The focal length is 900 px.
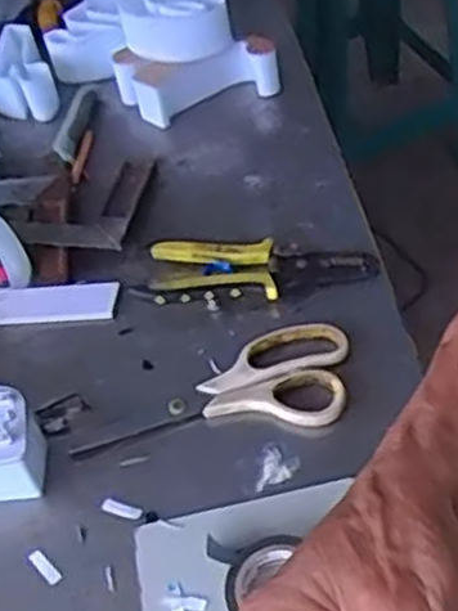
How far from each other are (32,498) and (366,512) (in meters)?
0.313

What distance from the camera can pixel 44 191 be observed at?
28.94 inches

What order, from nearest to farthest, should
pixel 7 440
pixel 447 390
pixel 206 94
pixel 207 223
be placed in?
pixel 447 390 < pixel 7 440 < pixel 207 223 < pixel 206 94

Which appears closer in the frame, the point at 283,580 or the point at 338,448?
the point at 283,580

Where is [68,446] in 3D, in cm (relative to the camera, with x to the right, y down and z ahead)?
(-10.2, 9.1, 58.8)

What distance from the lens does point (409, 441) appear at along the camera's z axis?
327 mm

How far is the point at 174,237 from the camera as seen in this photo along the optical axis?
0.684m

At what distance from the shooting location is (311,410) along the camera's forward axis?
0.574m

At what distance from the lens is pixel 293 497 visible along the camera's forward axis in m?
0.538

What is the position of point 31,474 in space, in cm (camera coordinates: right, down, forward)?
(-12.0, 10.4, 56.4)

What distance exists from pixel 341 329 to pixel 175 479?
150 mm

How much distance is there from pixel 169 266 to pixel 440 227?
109.0cm

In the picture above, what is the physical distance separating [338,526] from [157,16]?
56.5cm

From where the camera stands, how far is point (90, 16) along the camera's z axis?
0.846 metres

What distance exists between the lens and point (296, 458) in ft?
1.833

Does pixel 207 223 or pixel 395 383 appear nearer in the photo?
pixel 395 383

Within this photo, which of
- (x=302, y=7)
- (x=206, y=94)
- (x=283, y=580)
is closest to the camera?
(x=283, y=580)

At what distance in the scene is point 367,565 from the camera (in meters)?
0.290

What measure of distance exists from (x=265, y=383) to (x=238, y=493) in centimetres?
7.8

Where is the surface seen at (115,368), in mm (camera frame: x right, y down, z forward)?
(-77, 44, 629)

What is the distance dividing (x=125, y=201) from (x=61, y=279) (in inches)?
3.38

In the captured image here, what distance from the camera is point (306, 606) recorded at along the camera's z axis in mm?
294
